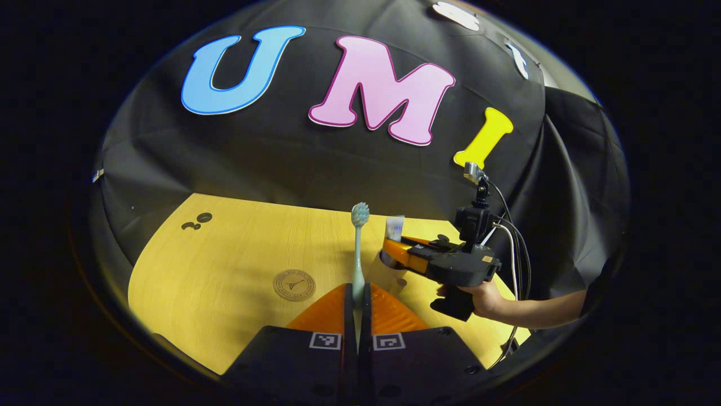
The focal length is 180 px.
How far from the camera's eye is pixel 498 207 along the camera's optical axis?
74.9 centimetres

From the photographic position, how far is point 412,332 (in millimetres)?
65

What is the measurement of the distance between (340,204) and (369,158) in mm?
202

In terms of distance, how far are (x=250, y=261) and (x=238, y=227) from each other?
14.1 cm

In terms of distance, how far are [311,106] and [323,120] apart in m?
0.049

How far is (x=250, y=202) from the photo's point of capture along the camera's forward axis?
0.534 meters

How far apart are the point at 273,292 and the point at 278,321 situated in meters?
0.072

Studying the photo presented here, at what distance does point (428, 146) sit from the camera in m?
0.495

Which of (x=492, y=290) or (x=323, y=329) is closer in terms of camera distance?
(x=323, y=329)

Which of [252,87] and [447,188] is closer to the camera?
[252,87]

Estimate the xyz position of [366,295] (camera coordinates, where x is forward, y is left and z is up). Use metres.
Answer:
(0.117, -0.004, -0.073)

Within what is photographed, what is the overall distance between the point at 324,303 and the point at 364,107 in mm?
454

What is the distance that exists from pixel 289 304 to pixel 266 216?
319 mm

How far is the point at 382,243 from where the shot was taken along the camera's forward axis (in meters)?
0.508

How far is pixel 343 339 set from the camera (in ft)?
0.213

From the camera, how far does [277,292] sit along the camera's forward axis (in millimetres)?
296

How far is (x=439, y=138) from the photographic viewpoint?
1.576ft

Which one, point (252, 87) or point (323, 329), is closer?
point (323, 329)

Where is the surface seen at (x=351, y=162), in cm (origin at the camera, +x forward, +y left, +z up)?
(49.1, 2.8, 14.4)

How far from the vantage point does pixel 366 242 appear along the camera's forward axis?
1.648 feet

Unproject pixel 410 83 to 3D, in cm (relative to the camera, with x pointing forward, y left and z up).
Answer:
(35.5, -13.1, 37.1)

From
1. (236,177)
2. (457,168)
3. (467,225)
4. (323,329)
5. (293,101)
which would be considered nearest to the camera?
(323,329)

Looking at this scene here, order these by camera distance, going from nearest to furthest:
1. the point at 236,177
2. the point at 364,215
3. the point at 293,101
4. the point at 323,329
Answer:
the point at 323,329 < the point at 364,215 < the point at 293,101 < the point at 236,177
